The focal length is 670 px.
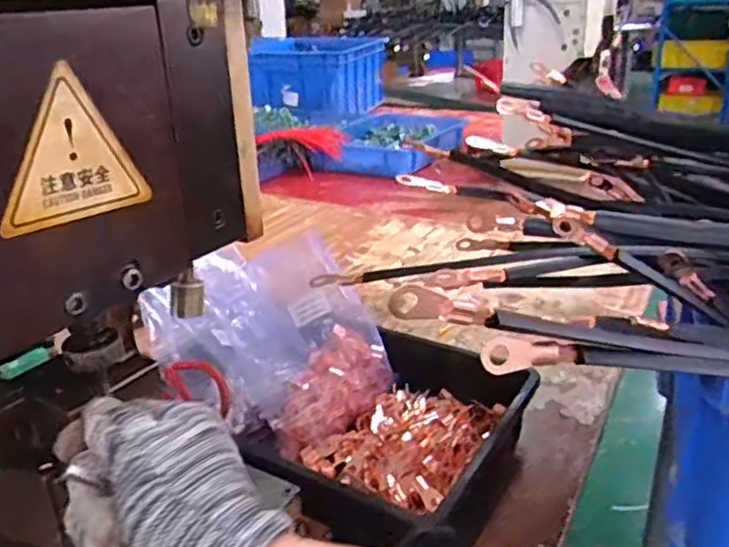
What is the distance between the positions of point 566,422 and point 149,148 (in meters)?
0.51

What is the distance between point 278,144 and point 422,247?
55.1cm

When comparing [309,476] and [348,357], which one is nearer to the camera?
[309,476]

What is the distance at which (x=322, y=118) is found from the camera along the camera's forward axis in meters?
2.16

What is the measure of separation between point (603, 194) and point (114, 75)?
0.52 m

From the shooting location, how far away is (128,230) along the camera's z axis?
0.34 m

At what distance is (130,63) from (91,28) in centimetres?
2.5

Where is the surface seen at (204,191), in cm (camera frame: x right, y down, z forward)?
(-9.0, -4.6, 38.1)

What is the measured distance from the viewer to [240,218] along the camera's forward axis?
405 mm

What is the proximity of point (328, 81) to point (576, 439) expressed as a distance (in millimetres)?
1675

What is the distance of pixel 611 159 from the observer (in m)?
0.65

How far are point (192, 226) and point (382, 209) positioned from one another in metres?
0.97

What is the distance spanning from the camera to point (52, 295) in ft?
1.01

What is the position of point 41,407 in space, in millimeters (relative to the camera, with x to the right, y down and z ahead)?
(-156, 65, 329)

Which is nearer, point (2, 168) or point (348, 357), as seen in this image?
point (2, 168)

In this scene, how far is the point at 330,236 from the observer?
4.028ft

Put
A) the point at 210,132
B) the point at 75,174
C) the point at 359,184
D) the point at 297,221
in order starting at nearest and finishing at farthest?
the point at 75,174 → the point at 210,132 → the point at 297,221 → the point at 359,184

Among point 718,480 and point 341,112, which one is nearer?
point 718,480

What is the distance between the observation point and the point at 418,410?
26.77 inches

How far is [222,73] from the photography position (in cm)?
37.0

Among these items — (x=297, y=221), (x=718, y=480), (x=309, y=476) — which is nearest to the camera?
(x=718, y=480)

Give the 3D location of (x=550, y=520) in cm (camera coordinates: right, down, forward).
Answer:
(15.5, 20.6, 55.4)

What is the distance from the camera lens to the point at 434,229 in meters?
1.21
